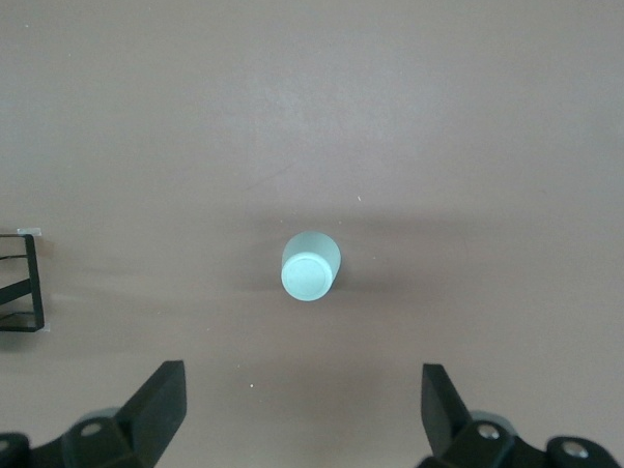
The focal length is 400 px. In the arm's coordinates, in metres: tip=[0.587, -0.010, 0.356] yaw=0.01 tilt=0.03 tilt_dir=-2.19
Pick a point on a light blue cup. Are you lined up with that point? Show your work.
Light blue cup: at (312, 256)
Going straight down, the gripper lands at: (327, 236)
Offset right in the image ≈ -0.014 m
Offset up in the image ≈ -0.010 m
Image right, in the arm's axes = (cos(yaw), sin(yaw)) = (cos(0.01), sin(0.01)) = (1.000, 0.010)
Image up, in the arm's axes = (-sin(yaw), cos(yaw)) = (-0.010, 1.000)
Move = offset right × image right + offset up × image up = -0.014 × (1.000, 0.010) + (-0.010) × (-0.010, 1.000) = (-0.014, -0.010) m
New position = tip + move = (0.587, -0.010) + (-0.014, -0.010) = (0.573, -0.020) m
Length of the move = √((-0.014)² + (-0.010)²) = 0.017 m
Lined up (within 0.02 m)? 0.017 < 0.02, so yes
